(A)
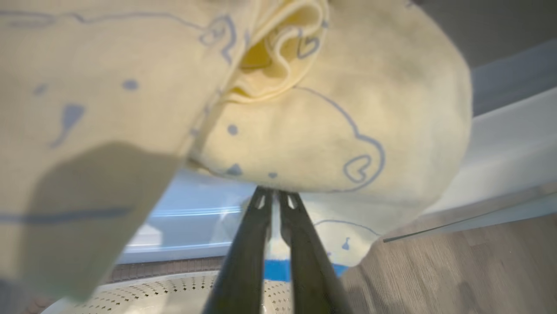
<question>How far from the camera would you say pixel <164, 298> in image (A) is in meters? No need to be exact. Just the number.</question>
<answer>0.28</answer>
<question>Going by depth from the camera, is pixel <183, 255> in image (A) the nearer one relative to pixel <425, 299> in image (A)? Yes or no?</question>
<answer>Yes.</answer>
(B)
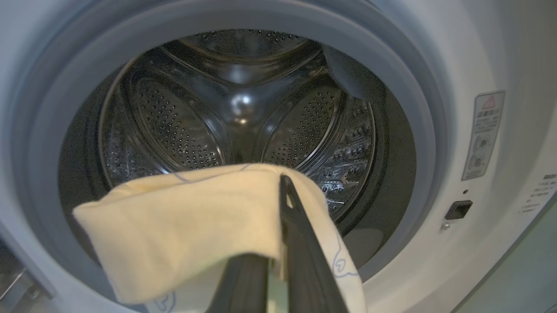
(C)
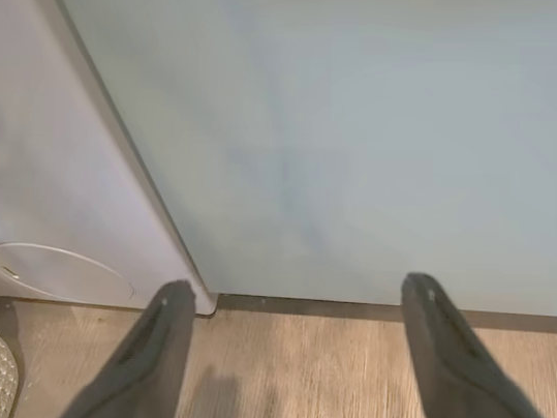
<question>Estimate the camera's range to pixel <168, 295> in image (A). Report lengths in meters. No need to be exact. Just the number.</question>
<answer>0.28</answer>
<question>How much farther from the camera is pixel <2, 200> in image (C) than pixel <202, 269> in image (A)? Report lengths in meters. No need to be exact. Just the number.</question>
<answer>0.11</answer>
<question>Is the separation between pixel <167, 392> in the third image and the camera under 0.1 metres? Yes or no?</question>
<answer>Yes.</answer>
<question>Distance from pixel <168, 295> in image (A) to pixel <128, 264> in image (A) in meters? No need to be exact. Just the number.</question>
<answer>0.13</answer>
